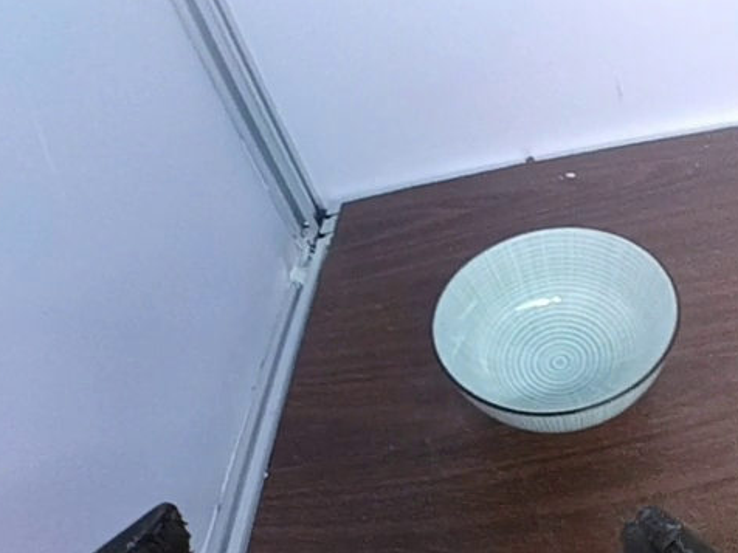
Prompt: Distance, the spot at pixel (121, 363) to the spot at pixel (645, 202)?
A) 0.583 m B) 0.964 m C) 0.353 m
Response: C) 0.353 m

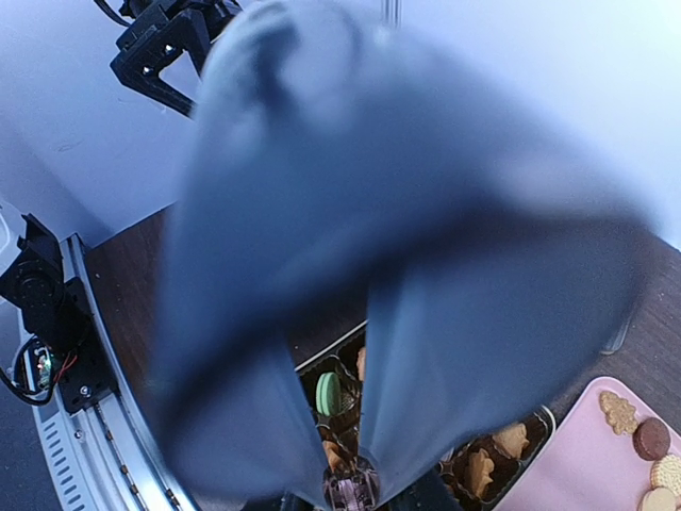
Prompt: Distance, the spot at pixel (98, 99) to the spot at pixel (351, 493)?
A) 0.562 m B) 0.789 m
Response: A) 0.562 m

